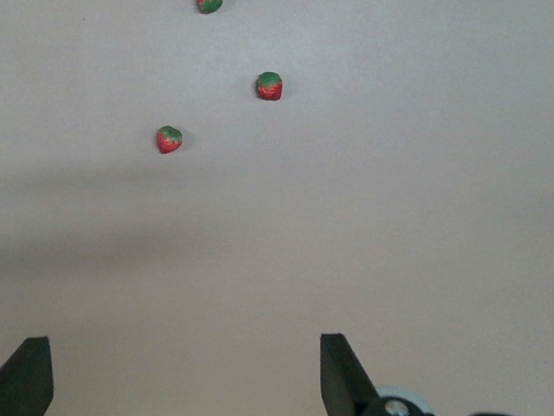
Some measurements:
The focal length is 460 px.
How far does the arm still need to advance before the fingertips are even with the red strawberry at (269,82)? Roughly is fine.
42 cm

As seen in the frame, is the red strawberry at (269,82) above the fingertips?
yes

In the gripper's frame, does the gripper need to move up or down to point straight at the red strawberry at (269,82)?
up

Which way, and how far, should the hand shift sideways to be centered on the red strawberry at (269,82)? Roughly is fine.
right: 8 cm

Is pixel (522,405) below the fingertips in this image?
yes

